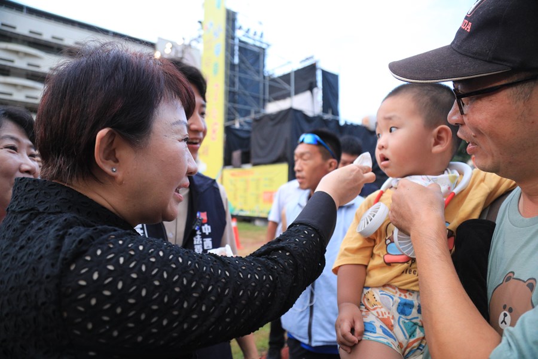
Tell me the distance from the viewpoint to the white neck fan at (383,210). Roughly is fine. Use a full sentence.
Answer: The white neck fan at (383,210) is at a depth of 614 millimetres.
